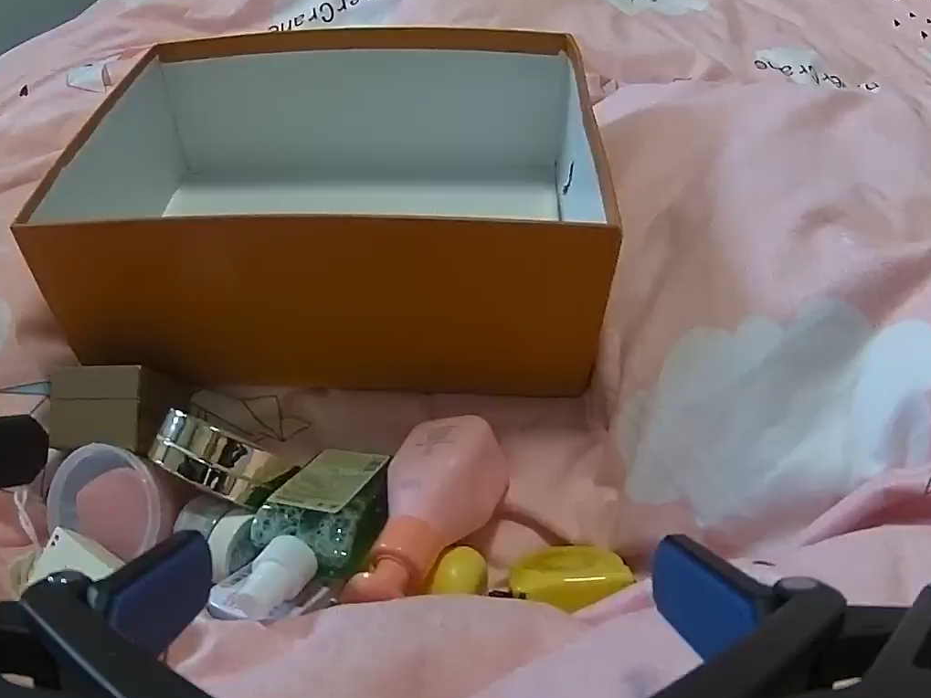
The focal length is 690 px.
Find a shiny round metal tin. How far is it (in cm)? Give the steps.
Pixel: (213, 460)
Opposite edges: (203, 489), (235, 433)
Apparent size = √((235 - 203)² + (489 - 433)²) = 64 px
Actual size ≈ 3.0 cm
Depth = focal length · actual size / apparent size = 690 · 3.0 / 64 = 32.3 cm
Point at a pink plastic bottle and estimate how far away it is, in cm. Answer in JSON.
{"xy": [441, 483], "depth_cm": 29.1}
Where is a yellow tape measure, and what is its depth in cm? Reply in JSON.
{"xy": [569, 570], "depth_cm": 28.1}
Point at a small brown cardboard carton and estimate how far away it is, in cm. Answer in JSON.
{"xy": [99, 410], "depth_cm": 31.1}
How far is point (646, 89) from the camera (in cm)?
45.8
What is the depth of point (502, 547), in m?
0.314
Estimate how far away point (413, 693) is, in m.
0.207
